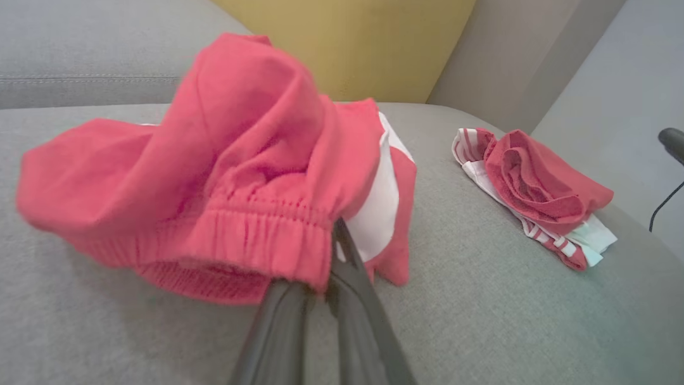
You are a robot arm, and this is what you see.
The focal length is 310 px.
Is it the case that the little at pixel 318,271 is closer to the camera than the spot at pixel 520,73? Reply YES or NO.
YES.
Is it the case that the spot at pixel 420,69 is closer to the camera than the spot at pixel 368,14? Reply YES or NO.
NO.
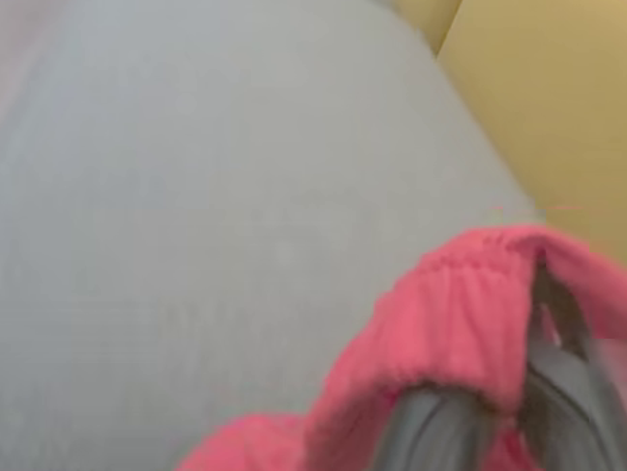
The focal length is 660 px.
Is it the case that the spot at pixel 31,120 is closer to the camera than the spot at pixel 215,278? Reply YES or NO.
NO.
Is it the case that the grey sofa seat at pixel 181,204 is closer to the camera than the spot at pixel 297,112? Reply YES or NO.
YES.
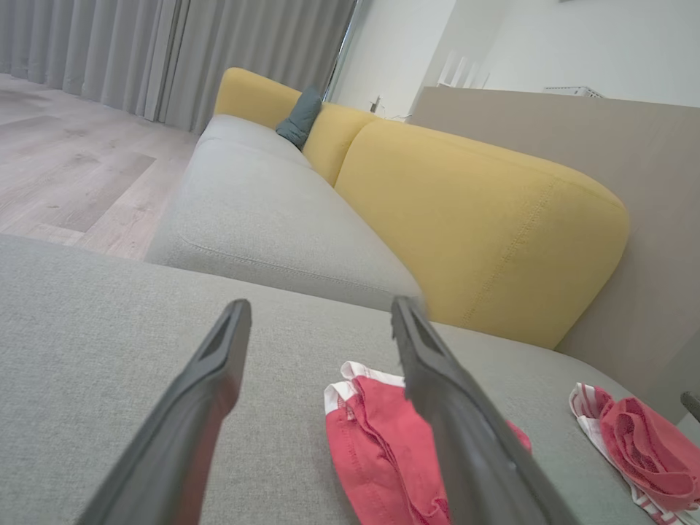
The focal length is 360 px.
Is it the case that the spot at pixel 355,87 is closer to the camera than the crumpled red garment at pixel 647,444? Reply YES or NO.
NO.
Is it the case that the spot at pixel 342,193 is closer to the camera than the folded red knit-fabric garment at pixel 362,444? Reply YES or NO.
NO.
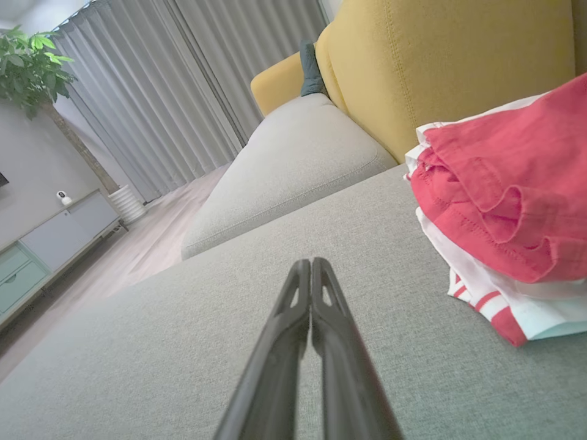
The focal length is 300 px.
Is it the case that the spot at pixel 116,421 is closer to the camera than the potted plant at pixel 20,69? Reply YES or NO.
YES.
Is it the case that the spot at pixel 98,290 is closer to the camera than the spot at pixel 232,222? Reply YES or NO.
NO.
